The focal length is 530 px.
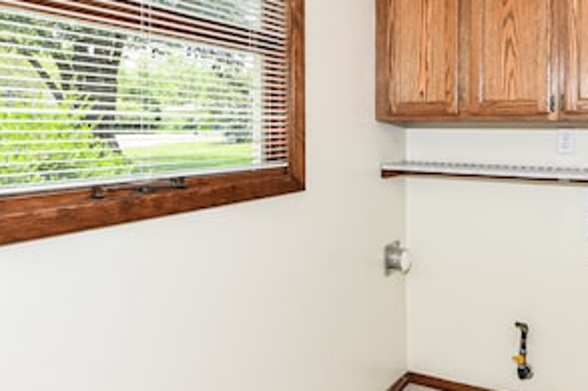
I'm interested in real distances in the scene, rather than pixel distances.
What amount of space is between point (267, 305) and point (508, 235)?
1305 mm

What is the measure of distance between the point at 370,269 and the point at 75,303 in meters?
1.47

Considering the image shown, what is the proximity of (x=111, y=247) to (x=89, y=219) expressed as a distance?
126 mm

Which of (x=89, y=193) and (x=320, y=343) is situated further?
(x=320, y=343)

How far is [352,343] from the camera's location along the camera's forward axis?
2565 mm

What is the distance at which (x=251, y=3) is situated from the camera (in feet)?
6.32

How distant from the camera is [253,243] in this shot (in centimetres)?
201

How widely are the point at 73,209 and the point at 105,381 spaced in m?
0.49

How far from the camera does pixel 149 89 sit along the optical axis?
1.63m

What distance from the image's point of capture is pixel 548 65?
81.3 inches

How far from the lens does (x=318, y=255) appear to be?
2.31 m

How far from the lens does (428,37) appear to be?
240 cm

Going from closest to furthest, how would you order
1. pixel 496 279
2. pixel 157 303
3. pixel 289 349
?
1. pixel 157 303
2. pixel 289 349
3. pixel 496 279

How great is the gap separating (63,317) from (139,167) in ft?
1.40

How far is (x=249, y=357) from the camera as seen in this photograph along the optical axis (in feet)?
6.68

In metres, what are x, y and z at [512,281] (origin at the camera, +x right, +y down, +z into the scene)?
(1.14, 0.45, 2.61)

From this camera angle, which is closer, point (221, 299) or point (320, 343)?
point (221, 299)

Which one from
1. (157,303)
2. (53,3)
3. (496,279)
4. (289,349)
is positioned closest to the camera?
(53,3)

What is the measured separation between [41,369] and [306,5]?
1.50 meters

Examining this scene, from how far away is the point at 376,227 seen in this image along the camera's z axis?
8.83ft

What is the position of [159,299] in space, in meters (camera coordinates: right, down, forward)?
(-0.37, 0.29, 1.72)

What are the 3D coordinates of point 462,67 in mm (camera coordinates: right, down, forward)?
(793, -601, 2308)

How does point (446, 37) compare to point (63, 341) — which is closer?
point (63, 341)
